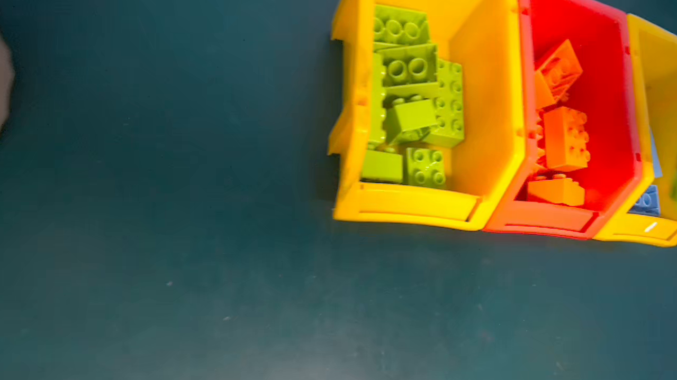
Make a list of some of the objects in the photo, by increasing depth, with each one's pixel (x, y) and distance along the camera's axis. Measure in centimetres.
orange toy brick: [559, 188]; 29.2 cm
orange toy brick: [566, 138]; 30.0 cm
orange toy brick: [558, 71]; 30.4 cm
blue toy brick: [648, 203]; 35.4 cm

